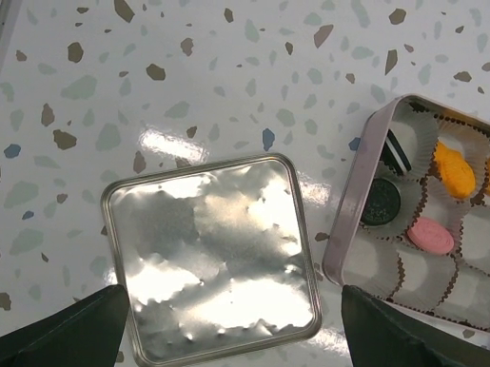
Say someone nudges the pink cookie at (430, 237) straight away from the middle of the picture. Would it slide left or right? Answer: Right
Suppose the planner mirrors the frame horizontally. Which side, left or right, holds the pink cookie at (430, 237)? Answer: Left
